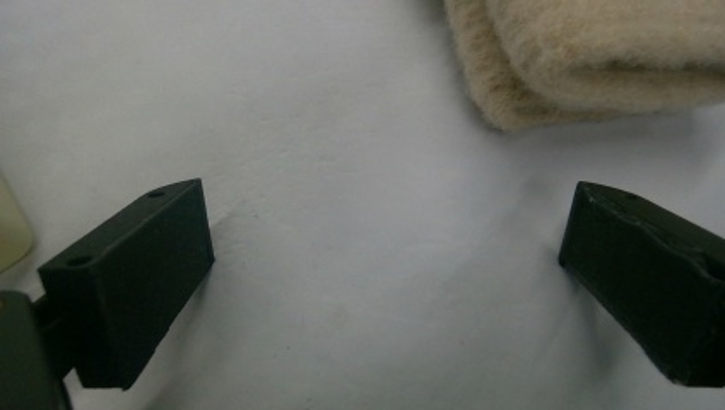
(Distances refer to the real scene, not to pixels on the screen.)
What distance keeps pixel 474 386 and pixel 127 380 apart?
70 millimetres

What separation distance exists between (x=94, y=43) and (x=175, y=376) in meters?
0.115

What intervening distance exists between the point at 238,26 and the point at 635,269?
13.6 centimetres

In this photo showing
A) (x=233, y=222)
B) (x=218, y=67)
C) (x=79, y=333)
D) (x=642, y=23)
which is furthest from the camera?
(x=218, y=67)

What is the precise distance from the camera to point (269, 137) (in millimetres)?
112

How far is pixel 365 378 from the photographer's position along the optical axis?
0.085m

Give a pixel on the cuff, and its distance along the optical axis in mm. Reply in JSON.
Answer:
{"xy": [599, 58], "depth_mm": 79}

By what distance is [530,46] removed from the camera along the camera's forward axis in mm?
84

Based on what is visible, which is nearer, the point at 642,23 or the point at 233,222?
the point at 642,23

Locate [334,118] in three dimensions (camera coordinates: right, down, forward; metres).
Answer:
(-0.009, -0.027, 0.116)

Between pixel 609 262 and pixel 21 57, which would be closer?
pixel 609 262

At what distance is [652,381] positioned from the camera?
0.086 m

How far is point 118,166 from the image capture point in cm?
10.8

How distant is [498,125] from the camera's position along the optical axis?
10.7 cm

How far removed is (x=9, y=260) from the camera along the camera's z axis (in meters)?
0.090

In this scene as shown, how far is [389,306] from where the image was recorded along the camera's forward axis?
0.303 ft

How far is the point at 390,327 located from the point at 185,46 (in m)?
0.114

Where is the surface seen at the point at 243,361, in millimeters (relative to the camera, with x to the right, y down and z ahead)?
(-28, 37, 87)
